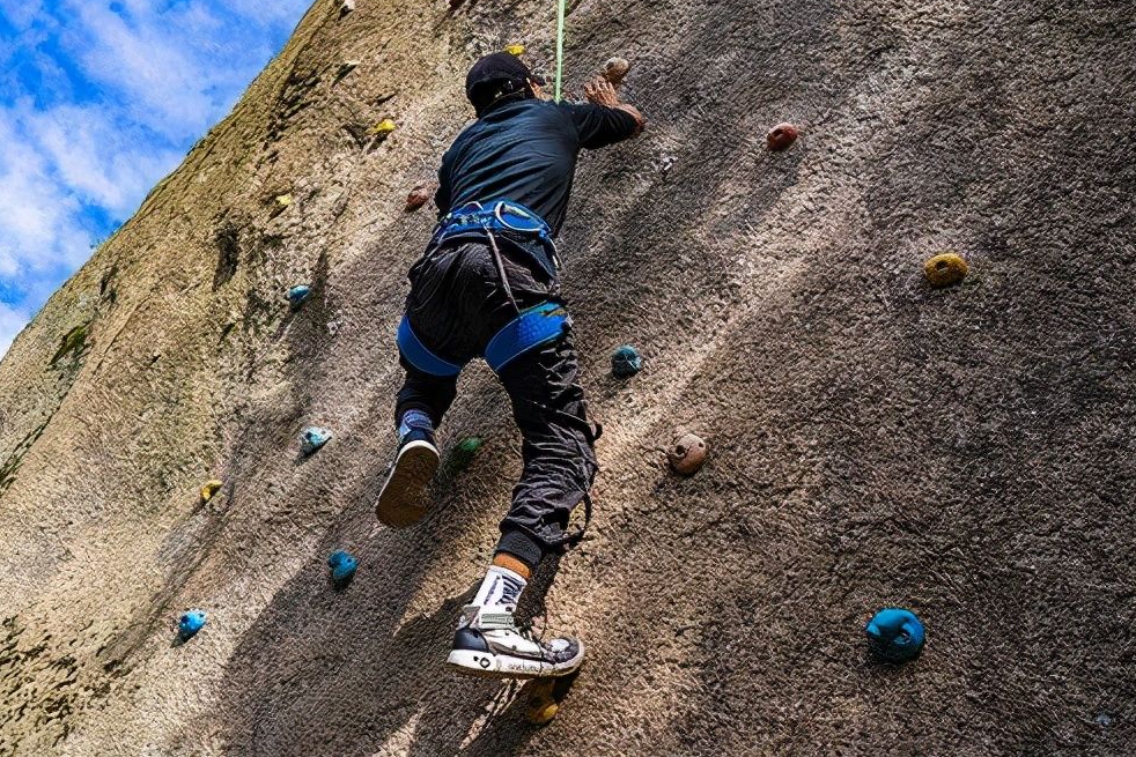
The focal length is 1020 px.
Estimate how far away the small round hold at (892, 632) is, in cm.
233.2
